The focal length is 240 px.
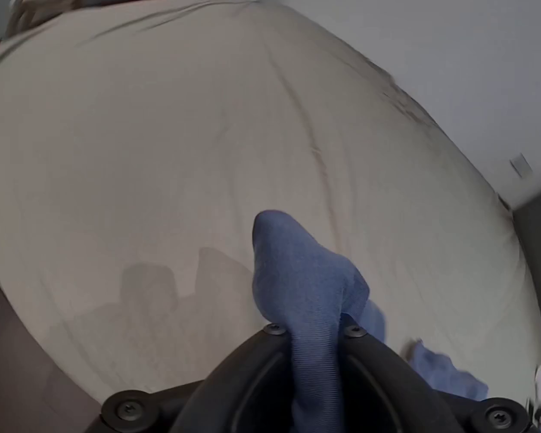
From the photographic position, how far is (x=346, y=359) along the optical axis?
0.074 metres

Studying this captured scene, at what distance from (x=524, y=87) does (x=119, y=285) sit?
5.521 feet

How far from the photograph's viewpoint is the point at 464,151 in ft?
3.565

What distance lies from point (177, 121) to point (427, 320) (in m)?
0.509

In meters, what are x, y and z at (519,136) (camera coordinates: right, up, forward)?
(1.379, 0.457, 0.826)

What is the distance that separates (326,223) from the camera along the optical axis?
0.351 metres

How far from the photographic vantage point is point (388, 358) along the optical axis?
6.6 cm

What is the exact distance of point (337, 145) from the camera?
0.479 metres

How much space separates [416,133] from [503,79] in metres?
0.727

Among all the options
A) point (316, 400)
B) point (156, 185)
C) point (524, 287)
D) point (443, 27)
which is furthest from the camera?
point (443, 27)

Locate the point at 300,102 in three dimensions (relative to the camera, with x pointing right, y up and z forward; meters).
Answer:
(0.059, 0.253, 0.505)

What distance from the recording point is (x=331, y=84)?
0.656 m

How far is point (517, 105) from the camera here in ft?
2.439

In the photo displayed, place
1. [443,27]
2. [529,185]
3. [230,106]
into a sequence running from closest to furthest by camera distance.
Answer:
[230,106]
[443,27]
[529,185]

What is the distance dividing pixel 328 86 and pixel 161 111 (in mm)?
499

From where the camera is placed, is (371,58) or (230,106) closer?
(230,106)

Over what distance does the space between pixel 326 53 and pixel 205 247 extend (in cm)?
94.0

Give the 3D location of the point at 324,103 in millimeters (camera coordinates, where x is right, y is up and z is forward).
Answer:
(127, 285, 561)

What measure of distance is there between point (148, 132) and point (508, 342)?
0.937 meters

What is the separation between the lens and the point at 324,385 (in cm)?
7.5

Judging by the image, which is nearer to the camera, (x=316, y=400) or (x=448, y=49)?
(x=316, y=400)

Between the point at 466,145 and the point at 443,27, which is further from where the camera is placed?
the point at 466,145

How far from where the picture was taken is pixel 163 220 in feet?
0.854
